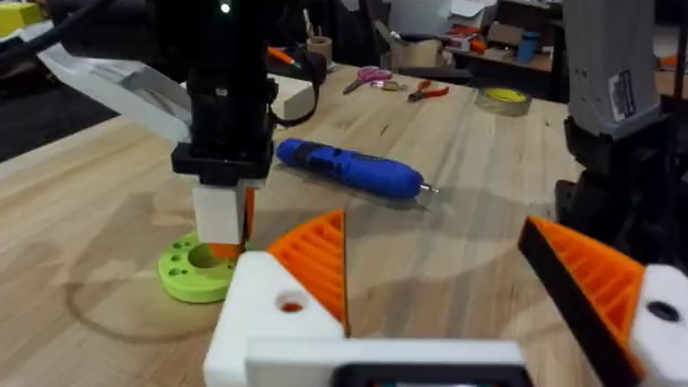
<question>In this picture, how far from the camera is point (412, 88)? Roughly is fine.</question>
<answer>0.91 metres</answer>
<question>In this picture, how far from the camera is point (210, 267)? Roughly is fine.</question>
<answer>0.39 metres</answer>
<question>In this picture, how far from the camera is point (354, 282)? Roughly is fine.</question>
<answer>0.39 metres</answer>
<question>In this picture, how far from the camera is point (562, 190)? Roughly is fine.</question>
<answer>0.53 metres</answer>
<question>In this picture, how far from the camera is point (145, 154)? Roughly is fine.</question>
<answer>0.57 metres</answer>
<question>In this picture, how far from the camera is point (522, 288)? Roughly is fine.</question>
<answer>0.40 metres</answer>
